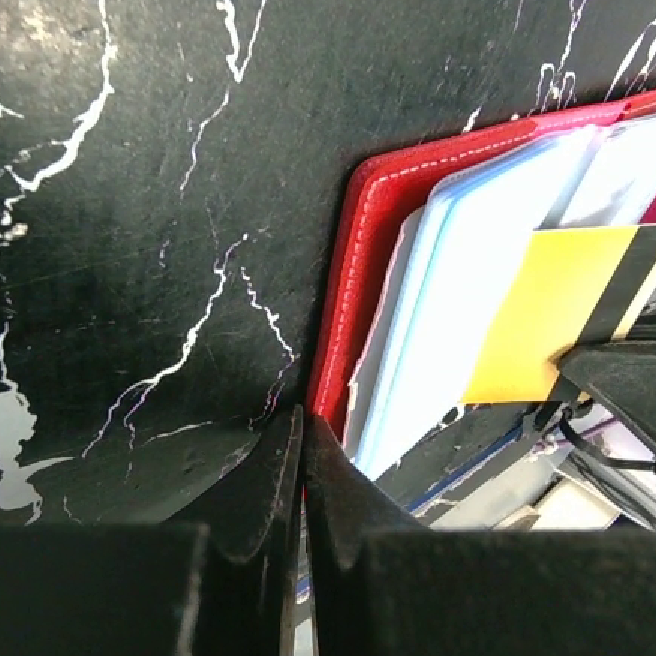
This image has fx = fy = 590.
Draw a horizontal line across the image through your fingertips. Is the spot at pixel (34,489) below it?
Yes.
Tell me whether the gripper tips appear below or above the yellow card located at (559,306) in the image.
In the image, the gripper tips are below the yellow card located at (559,306).
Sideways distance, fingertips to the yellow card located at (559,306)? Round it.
Roughly 8 centimeters to the right for the yellow card located at (559,306).
